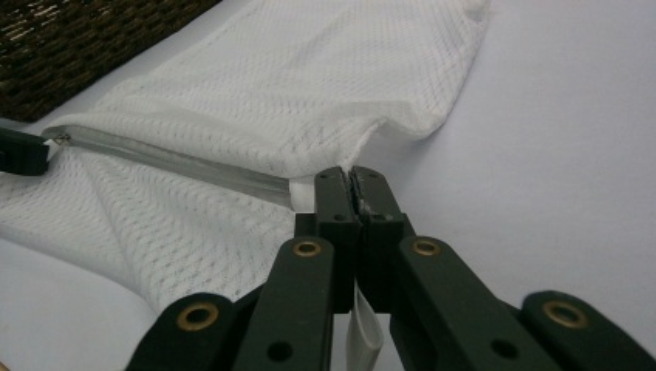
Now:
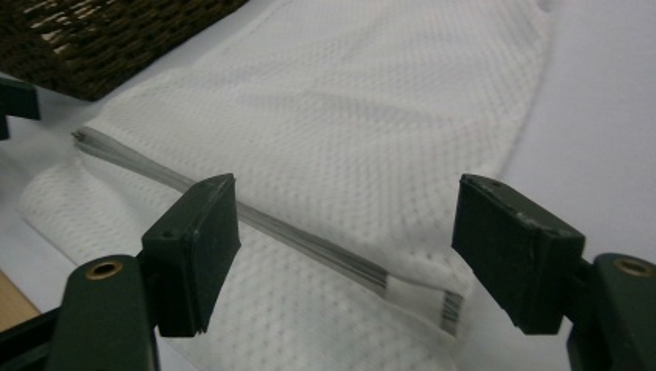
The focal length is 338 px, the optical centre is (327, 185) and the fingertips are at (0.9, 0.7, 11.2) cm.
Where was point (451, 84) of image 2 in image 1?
[385, 86]
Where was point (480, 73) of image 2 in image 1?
[412, 77]
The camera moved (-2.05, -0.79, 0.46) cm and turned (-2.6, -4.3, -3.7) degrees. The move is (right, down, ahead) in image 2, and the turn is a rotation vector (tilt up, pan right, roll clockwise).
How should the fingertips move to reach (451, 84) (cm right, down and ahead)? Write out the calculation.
Match in image 1: (385, 86)
Lens distortion: small
With the camera's turn undone = (385, 86) rotated by (2.6, 4.3, 3.7) degrees = (420, 72)
Disparity in x = 420 − 451 = -31 px
Pixels from centre = 420 − 327 = 93 px
Depth = (focal length × move right − pixels from centre × move ahead) / disparity = (338 × (-2.05) − 93 × 0.46) / (-31) = (-692.9 − 42.78) / (-31) = -735.68 / (-31) = 23.7 cm
Right of the camera = (x − centre x) × depth / focal length = (451 − 327) × 23.7 / 338 = 8.7 cm
Down from the camera = (y − centre y) × depth / focal length = (84 − 185) × 23.7 / 338 = -7.1 cm
From the fingertips = (right, down, depth) − fingertips = (8.7, -7.1, 23.7) − (0.9, 0.7, 11.2) = (7.8, -7.8, 12.5) cm
If I closed now, would that point be between the fingertips? no
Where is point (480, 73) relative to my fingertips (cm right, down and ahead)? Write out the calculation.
Match in image 1: (412, 77)
Lens distortion: small
With the camera's turn undone = (412, 77) rotated by (2.6, 4.3, 3.7) degrees = (449, 64)
Disparity in x = 449 − 480 = -31 px
Pixels from centre = 449 − 327 = 122 px
Depth = (focal length × move right − pixels from centre × move ahead) / disparity = (338 × (-2.05) − 122 × 0.46) / (-31) = (-692.9 − 56.12) / (-31) = -749.02 / (-31) = 24.2 cm
Right of the camera ≈ 11.1 cm
Down from the camera ≈ -8.1 cm
From the fingertips = (right, down, depth) − fingertips = (11.1, -8.1, 24.2) − (0.9, 0.7, 11.2) = (10.2, -8.8, 13.0) cm
If I closed now, would that point be between the fingertips? no
